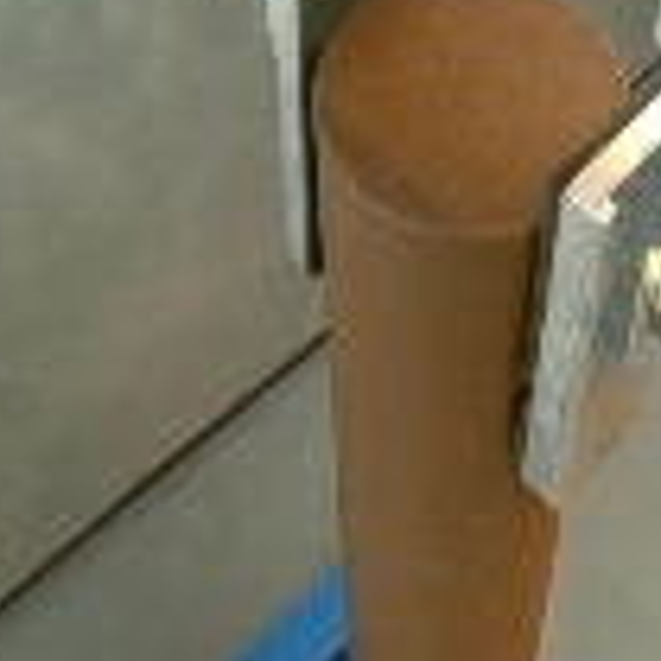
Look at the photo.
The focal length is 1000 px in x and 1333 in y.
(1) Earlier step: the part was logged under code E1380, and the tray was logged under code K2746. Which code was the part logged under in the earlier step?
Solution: The part was logged under code E1380.
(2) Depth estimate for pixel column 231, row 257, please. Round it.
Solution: The depth is 19 inches.
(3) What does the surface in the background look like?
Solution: Plain grey, with a dark line across it
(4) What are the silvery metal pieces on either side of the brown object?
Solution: They look like the jaws of a gripper.
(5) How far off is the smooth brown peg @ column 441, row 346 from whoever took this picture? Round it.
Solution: 5 inches or so.
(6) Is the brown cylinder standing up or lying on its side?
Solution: Standing up
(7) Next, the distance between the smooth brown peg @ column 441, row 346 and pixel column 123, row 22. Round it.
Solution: Just about 14 inches.
